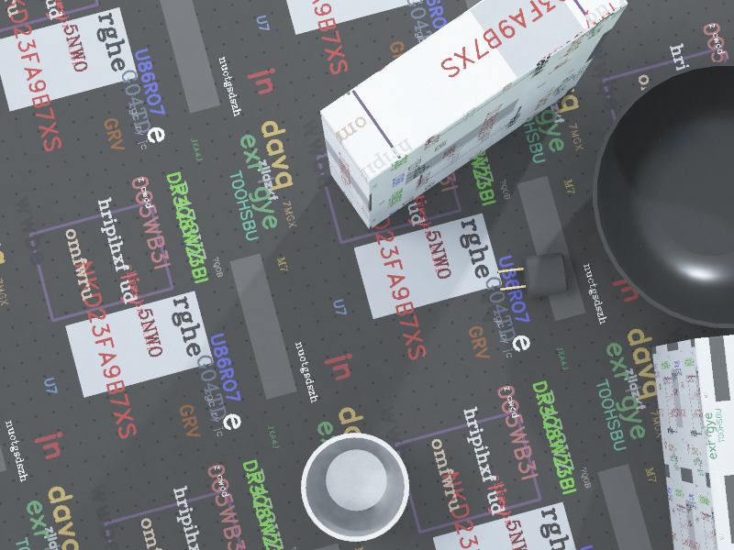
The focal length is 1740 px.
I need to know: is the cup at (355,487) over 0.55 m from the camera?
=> yep
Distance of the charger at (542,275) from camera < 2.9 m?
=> yep
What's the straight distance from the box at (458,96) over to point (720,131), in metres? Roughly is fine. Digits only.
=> 0.3
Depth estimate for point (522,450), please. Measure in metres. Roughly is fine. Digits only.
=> 1.2
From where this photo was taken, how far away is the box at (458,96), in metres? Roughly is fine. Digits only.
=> 1.0
